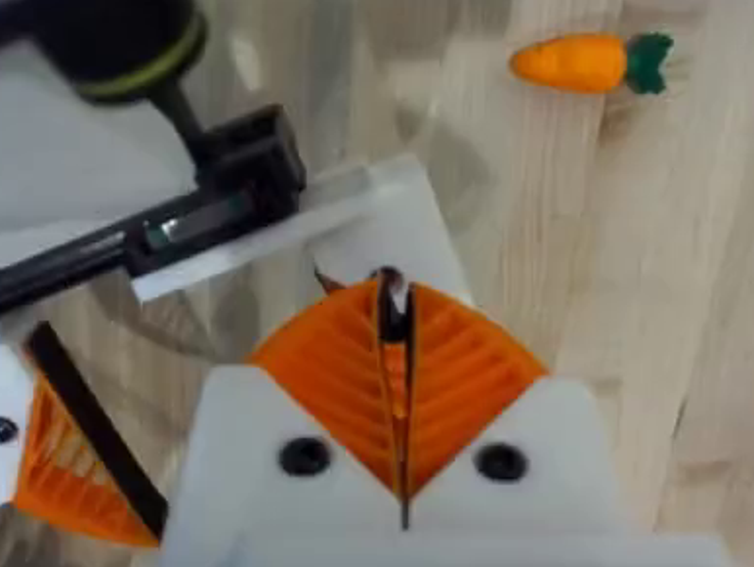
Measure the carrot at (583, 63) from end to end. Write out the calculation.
Physical size ≈ 7.3 cm
Edge pixels: (510, 63), (661, 63)
Apparent size = 661 - 510 = 151 px
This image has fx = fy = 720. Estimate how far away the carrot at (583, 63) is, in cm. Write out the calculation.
Depth = focal length × physical size / apparent size = 720 × 7.3 / 151 = 34.8 cm
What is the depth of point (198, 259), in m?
0.190
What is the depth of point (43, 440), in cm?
23.1
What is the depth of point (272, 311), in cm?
40.9
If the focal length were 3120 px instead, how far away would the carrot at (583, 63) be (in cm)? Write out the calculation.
Depth = focal length × physical size / apparent size = 3120 × 7.3 / 151 = 150.8 cm
